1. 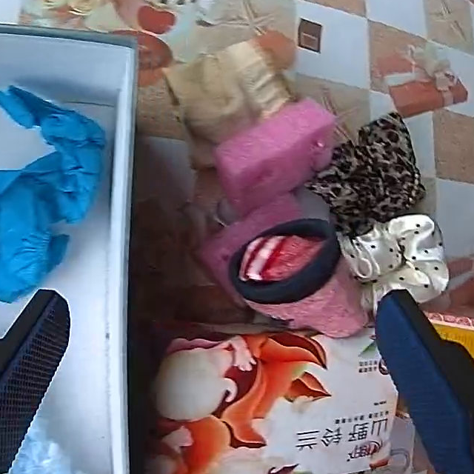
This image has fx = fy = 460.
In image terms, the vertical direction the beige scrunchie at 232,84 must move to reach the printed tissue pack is down.
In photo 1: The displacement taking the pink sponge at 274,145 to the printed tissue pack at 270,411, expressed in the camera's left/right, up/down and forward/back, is 3 mm to the left, 138 mm down and 35 mm back.
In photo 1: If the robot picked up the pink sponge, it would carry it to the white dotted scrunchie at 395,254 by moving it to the right in the frame.
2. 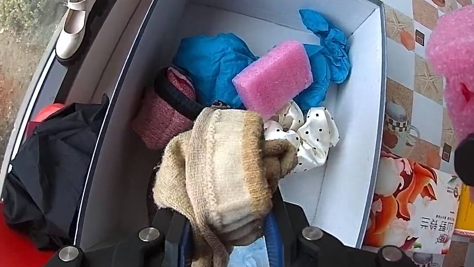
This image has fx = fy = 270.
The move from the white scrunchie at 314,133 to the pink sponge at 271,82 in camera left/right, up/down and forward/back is 38 mm to the left, 42 mm up and 2 mm back.
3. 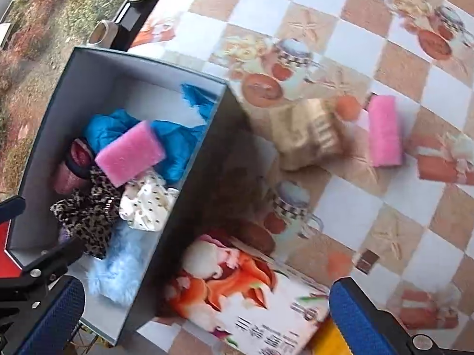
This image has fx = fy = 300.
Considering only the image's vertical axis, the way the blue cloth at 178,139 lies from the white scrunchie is up.
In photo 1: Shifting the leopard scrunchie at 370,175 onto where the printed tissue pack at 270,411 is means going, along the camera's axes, 77 mm to the left, 122 mm down and 90 mm back.
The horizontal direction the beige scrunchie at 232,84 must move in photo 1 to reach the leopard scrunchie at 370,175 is right.
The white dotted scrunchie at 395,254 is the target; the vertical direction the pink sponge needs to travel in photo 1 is down.
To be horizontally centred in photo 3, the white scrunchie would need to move right.
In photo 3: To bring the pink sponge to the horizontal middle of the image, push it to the right.
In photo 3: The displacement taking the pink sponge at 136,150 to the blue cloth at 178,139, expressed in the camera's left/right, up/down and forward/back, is 45 mm to the right, 11 mm up and 3 mm forward.
